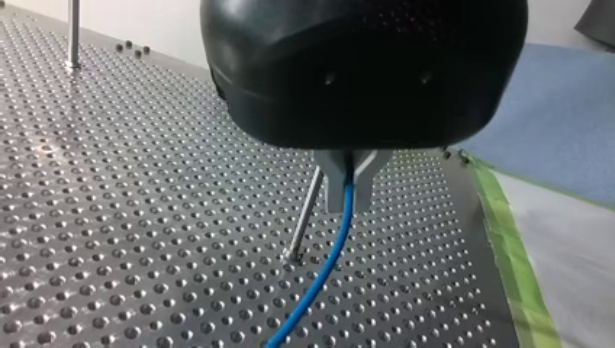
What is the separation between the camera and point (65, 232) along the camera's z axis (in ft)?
1.046

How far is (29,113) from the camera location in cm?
44.5

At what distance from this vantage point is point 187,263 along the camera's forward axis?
12.91 inches

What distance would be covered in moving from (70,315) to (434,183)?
1.465ft

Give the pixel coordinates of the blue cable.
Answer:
(319, 277)

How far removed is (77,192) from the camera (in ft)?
1.184

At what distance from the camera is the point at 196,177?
0.433m

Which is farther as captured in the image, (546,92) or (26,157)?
(546,92)

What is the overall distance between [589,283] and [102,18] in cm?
114.4

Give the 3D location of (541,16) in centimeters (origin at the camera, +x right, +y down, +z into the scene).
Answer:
(60.6, -45.2, 116.9)

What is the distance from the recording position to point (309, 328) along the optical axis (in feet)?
1.006

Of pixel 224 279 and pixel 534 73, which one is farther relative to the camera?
pixel 534 73

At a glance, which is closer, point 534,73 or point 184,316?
point 184,316

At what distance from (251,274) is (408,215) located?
0.715ft

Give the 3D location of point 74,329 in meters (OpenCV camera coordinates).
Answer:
(-0.138, 0.083, 0.257)

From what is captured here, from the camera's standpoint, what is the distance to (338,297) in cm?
34.1

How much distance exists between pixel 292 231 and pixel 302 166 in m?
0.134

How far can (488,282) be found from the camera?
0.420m
